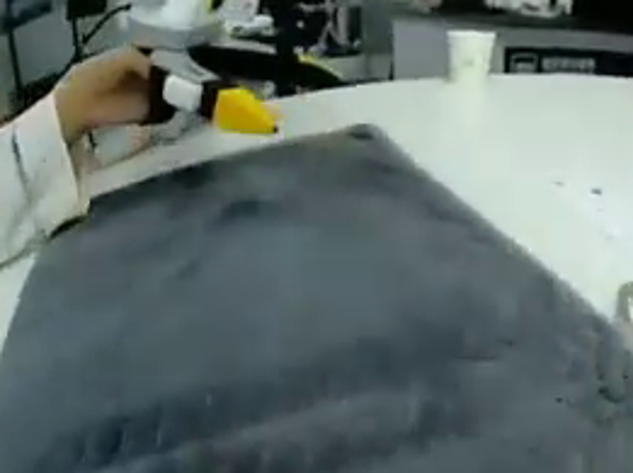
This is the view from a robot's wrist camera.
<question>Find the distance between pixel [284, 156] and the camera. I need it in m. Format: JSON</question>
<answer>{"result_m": 0.489}</answer>
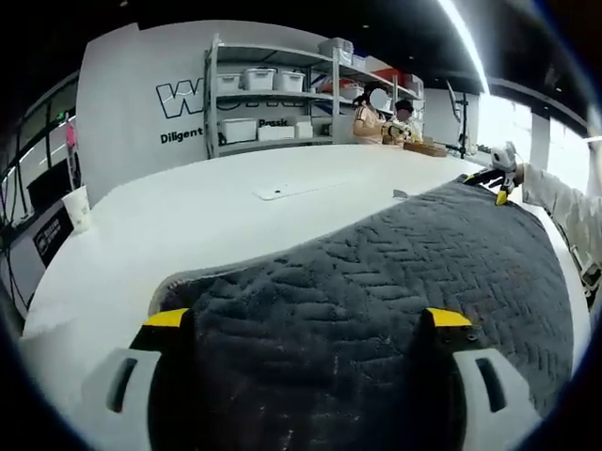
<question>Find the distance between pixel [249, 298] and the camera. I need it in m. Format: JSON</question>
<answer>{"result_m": 0.124}</answer>
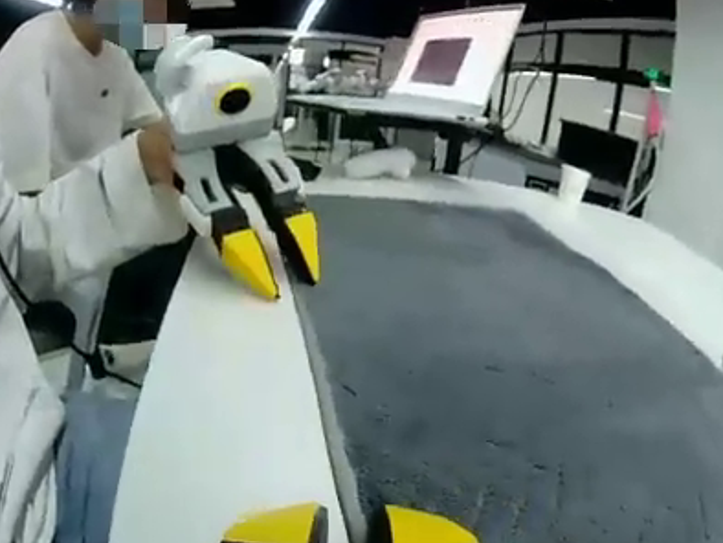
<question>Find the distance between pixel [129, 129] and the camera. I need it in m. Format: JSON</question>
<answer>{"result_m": 0.774}</answer>
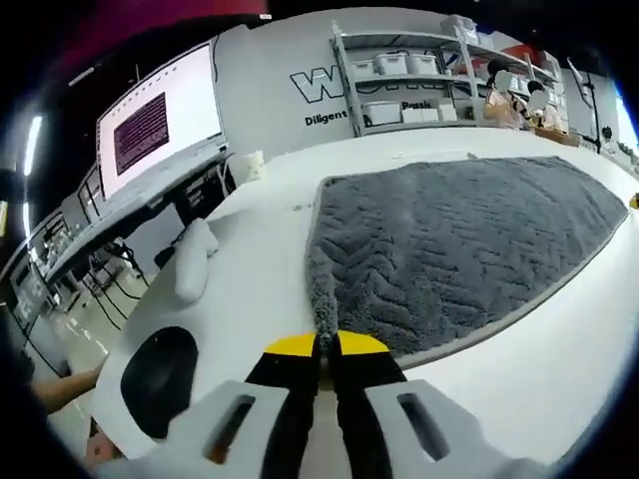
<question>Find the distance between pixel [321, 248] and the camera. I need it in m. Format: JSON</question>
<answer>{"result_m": 0.200}</answer>
